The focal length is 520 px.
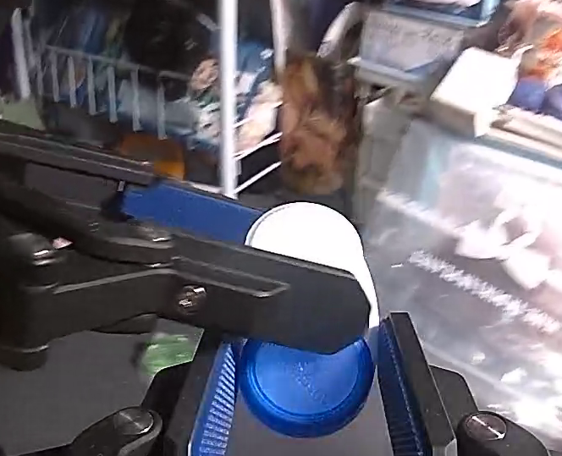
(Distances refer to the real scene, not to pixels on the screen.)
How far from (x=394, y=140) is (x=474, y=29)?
0.394 feet

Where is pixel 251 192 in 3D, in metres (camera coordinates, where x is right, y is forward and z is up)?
(-0.031, 0.554, 0.038)

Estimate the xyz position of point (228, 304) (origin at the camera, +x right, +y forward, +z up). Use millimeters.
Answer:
(-9, 89, -13)

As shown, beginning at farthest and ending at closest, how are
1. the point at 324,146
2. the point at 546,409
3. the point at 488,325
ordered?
the point at 324,146 > the point at 488,325 > the point at 546,409

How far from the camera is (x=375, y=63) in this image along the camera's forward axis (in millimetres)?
440

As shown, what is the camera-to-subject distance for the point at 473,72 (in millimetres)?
362

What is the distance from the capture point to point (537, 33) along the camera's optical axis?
0.374 meters

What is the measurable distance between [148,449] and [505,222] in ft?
1.115

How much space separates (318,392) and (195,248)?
0.047 metres

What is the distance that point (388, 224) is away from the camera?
39.9 cm

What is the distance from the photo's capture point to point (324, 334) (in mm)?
103

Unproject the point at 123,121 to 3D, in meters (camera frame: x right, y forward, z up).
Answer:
(-0.165, 0.522, 0.110)

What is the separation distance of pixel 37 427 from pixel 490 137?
389 millimetres

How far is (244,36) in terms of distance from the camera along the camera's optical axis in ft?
1.709

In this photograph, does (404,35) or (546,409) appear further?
(404,35)

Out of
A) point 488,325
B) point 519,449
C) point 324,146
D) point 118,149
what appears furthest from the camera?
point 118,149

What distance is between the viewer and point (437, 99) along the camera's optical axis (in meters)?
0.366

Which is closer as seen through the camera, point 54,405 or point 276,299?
point 276,299

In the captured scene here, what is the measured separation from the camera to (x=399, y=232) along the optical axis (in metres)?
0.394

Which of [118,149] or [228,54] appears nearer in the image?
[228,54]

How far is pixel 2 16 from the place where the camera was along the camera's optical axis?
0.384ft

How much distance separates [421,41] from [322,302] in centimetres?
37.0

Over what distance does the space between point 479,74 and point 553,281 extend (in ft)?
0.538
